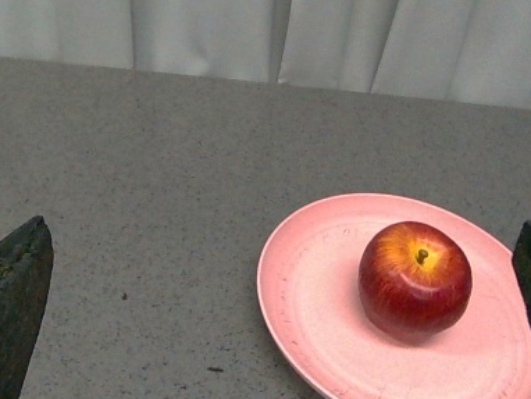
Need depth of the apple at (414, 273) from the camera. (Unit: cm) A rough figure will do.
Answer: 39 centimetres.
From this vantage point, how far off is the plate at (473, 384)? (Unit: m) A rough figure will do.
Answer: 0.38 metres.
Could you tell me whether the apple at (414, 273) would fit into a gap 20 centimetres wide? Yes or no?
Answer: Yes.
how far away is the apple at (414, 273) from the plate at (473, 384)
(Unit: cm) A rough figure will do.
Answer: 9 centimetres.
